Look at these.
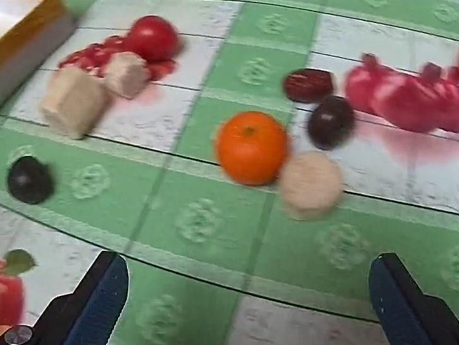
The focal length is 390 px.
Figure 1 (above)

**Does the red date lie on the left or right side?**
right

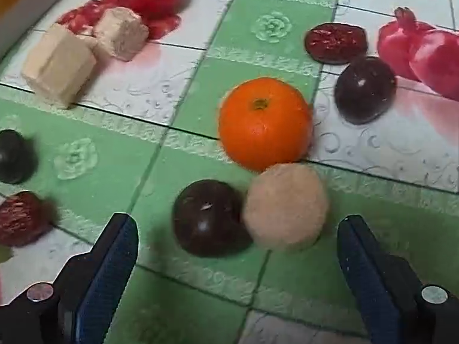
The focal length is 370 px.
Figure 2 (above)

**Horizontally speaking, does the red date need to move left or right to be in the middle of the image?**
left

